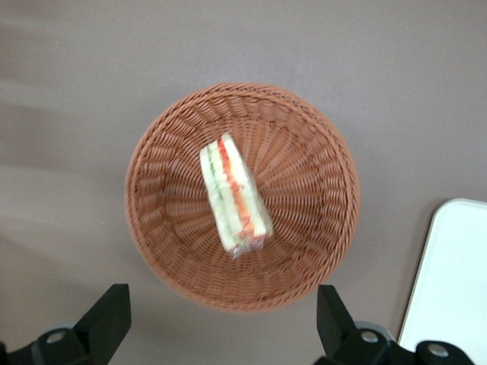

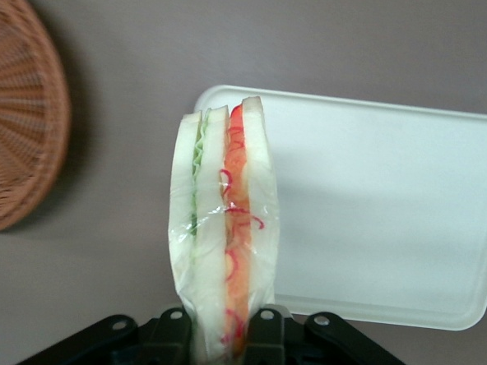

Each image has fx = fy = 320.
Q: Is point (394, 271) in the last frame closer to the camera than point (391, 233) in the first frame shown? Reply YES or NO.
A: YES
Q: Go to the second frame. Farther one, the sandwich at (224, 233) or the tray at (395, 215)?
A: tray
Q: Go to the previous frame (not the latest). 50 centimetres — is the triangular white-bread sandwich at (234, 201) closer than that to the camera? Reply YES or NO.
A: YES
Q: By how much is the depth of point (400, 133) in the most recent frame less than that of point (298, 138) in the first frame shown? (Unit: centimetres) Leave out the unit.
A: 6.4
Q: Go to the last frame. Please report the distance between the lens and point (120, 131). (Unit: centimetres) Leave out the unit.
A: 37.3
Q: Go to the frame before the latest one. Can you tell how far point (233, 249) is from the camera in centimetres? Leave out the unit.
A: 32.8
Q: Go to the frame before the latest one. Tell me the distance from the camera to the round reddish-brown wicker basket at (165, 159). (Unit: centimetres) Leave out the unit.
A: 42.7
